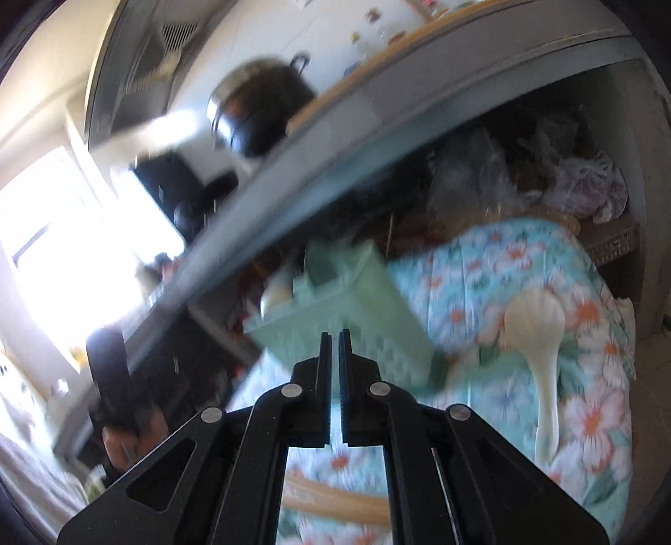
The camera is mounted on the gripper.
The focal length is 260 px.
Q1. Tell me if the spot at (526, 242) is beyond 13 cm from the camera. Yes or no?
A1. Yes

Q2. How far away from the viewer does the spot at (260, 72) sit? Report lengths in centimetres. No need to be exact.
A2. Roughly 43 cm from the viewpoint.

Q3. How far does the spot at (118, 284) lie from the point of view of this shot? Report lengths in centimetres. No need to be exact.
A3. 124 cm or so.

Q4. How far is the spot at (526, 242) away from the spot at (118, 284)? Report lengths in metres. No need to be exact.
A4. 1.90 m

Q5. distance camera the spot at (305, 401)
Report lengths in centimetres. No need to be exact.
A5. 8 cm.

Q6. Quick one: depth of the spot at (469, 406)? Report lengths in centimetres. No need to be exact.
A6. Roughly 17 cm from the viewpoint.

